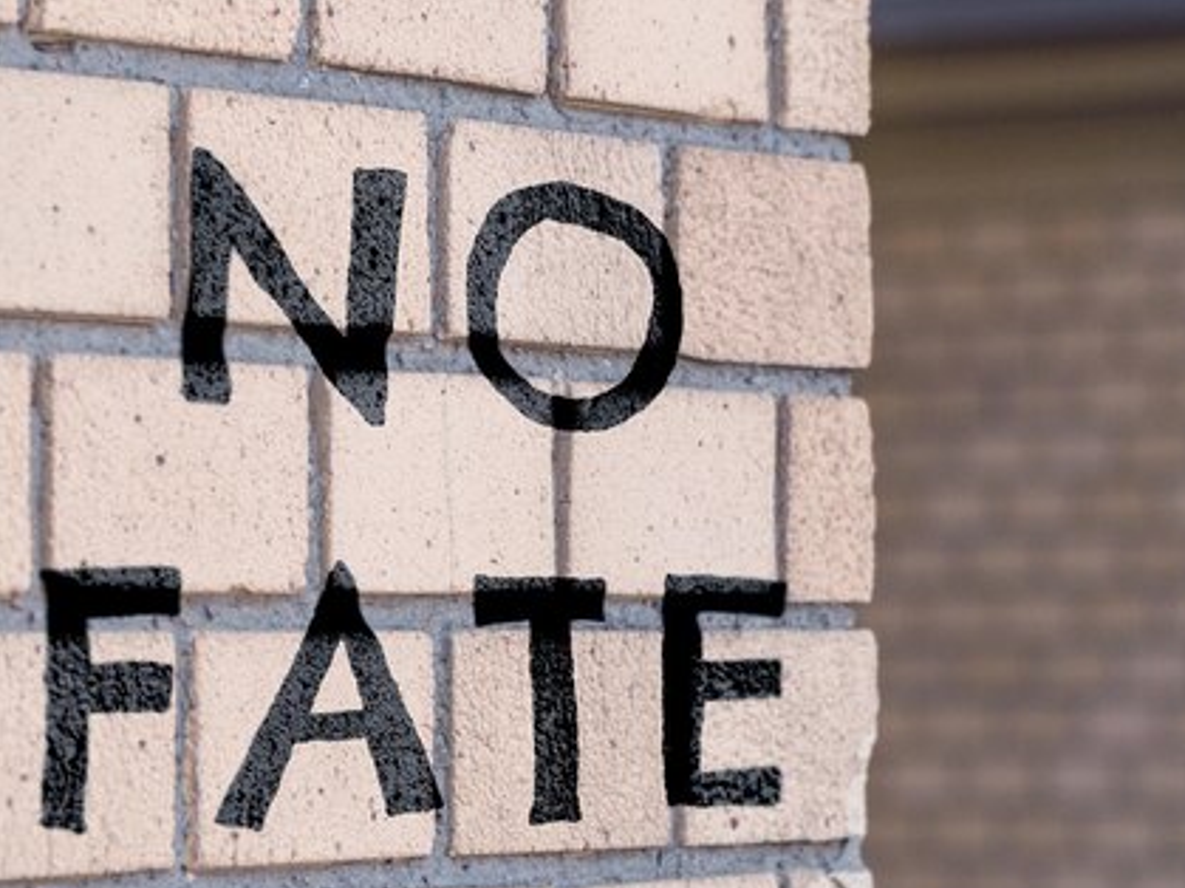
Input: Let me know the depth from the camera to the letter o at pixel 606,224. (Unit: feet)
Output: 5.8
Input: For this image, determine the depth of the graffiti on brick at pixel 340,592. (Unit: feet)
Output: 5.5
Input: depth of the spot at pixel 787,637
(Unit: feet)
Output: 6.0
